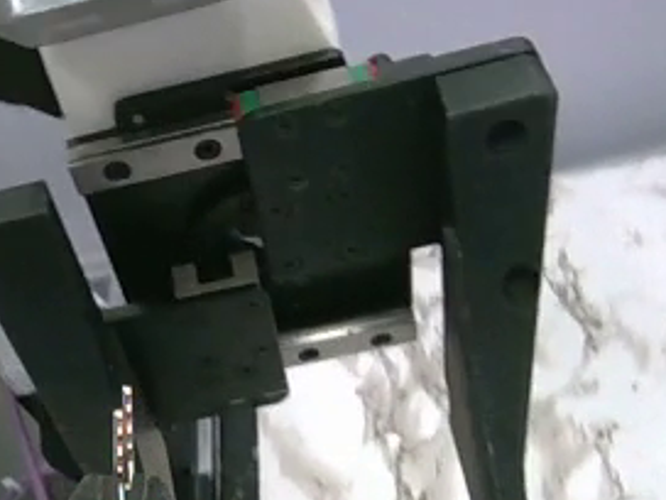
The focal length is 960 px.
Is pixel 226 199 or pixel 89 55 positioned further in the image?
pixel 226 199

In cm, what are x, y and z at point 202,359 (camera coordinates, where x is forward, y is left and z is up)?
(24.4, 3.3, -2.8)

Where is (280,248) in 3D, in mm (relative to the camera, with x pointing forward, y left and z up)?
(222, 12, 0)

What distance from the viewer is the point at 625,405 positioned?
61.3cm

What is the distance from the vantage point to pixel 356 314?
25.7cm

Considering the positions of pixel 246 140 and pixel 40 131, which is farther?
pixel 40 131

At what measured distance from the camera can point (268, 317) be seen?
237mm

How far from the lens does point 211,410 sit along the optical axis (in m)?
0.258

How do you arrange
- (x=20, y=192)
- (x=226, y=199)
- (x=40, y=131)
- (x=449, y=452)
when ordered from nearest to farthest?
(x=20, y=192), (x=226, y=199), (x=449, y=452), (x=40, y=131)

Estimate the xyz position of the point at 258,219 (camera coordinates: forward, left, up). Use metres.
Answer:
(0.219, 0.017, 0.007)

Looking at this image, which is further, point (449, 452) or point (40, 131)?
point (40, 131)

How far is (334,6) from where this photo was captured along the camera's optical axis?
745 millimetres

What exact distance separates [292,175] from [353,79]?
23mm

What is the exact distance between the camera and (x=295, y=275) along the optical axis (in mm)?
228

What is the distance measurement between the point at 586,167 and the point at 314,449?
325mm

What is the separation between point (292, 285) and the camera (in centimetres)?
23.9

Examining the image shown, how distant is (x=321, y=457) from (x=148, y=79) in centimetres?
46.0

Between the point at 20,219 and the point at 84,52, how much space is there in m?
0.037

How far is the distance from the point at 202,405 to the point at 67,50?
0.345 ft

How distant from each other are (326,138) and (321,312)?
0.207 feet

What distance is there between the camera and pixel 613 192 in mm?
768

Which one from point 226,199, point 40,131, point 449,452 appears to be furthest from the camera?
point 40,131

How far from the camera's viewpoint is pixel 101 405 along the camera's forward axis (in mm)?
213
